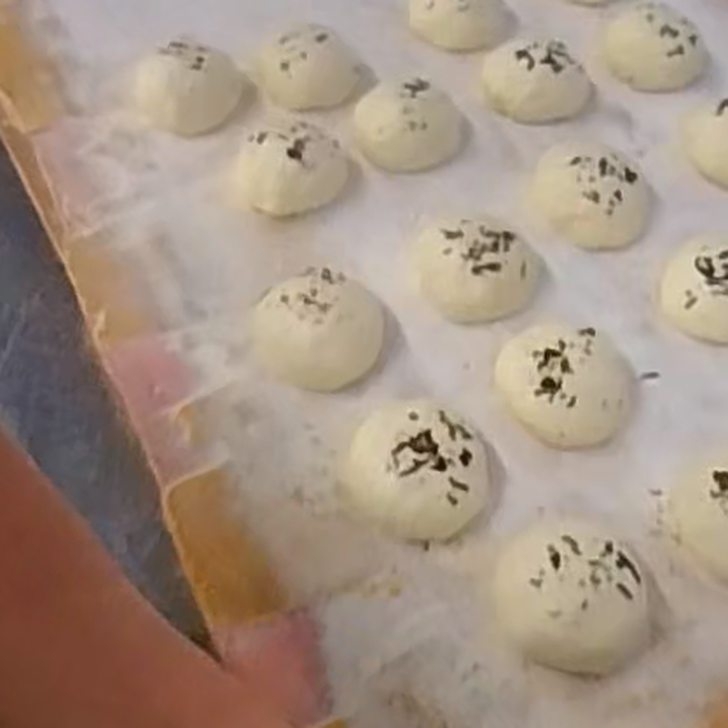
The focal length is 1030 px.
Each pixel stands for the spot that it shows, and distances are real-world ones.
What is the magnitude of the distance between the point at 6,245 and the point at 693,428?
0.463 meters

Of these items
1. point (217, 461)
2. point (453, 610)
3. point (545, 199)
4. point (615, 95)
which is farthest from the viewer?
point (615, 95)

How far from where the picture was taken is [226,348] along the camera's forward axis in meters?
0.617

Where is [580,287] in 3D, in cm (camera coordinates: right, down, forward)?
(13.7, -4.9, 64.9)

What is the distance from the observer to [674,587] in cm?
53.4

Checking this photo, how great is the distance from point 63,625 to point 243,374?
27.9cm

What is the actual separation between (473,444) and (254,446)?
124 mm

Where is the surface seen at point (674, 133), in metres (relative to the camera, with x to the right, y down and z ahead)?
(0.219, -0.163, 0.718)

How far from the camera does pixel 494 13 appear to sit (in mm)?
766

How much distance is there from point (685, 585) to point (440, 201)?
0.294m

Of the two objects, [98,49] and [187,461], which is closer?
[187,461]

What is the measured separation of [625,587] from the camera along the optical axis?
499 mm

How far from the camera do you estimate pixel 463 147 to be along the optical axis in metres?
0.721

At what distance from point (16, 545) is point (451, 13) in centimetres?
56.4

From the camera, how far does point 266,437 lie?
0.585m

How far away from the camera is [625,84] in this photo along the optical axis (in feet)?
2.477

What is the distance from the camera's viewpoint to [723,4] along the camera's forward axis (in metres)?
0.853

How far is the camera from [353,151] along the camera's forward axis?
708 millimetres

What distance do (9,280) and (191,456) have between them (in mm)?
207

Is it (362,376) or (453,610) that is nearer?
(453,610)

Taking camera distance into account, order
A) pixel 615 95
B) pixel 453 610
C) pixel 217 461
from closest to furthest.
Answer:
pixel 453 610 → pixel 217 461 → pixel 615 95

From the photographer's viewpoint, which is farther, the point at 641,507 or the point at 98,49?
the point at 98,49

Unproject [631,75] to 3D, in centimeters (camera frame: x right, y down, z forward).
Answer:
(20.0, -21.5, 75.7)
